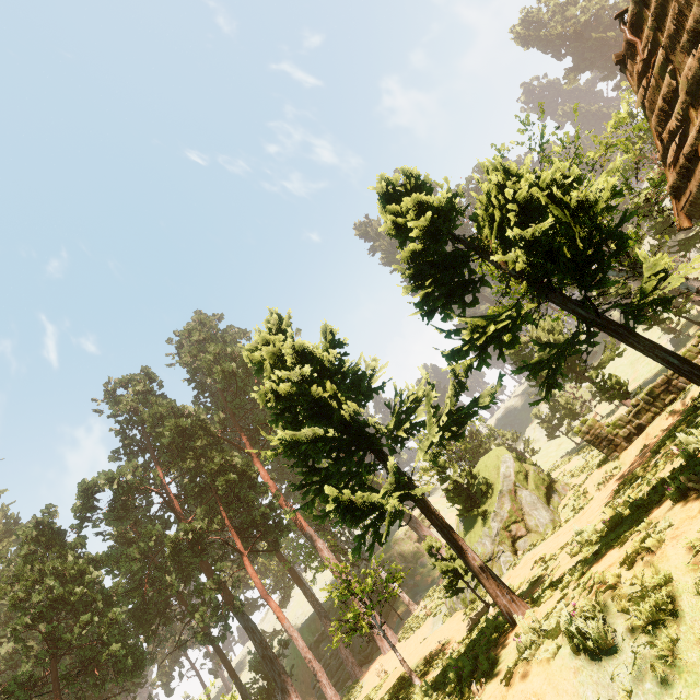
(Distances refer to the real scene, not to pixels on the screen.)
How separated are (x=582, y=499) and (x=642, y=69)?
1847cm

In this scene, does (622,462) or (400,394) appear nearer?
(400,394)

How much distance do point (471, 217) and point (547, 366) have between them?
420 cm

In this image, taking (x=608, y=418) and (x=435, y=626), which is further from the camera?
(x=608, y=418)

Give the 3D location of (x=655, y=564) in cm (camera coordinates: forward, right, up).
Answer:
(459, 401, -282)

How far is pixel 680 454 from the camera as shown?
28.1ft

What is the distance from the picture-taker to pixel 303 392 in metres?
9.73

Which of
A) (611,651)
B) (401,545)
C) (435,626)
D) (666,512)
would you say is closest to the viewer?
(611,651)

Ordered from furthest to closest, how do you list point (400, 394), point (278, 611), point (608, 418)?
point (608, 418) > point (278, 611) > point (400, 394)

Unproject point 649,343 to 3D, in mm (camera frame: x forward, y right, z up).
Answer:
(5910, 5051, 102)

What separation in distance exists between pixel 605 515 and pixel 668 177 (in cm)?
1061

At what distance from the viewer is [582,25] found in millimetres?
66875

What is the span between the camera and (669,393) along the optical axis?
54.6ft

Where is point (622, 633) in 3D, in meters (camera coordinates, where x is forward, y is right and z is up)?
(4.32, 3.37, -3.50)

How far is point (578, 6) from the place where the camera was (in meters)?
67.0

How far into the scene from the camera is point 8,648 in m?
31.8

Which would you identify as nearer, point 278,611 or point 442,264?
point 442,264

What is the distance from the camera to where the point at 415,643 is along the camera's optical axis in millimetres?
21359

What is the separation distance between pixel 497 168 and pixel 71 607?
31912 mm

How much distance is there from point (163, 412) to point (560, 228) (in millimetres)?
35247

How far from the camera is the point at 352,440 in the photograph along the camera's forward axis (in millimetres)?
9375

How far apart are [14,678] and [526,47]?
4396 inches

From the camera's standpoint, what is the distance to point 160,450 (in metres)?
33.8
